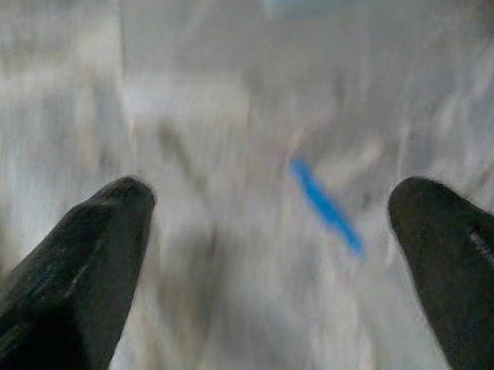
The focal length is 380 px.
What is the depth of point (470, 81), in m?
0.918
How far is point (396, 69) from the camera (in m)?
0.899
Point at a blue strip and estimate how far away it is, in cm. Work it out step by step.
Position in the image: (326, 206)
Edge pixels: (290, 161), (362, 252)
Span in pixels = sqrt((362 - 290)^2 + (252 - 161)^2) = 116 px
Actual span ≈ 23.3 cm
Depth = focal length * actual span / span in pixels = 380 * 23.3 / 116 = 76.3 cm
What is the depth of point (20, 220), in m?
0.692
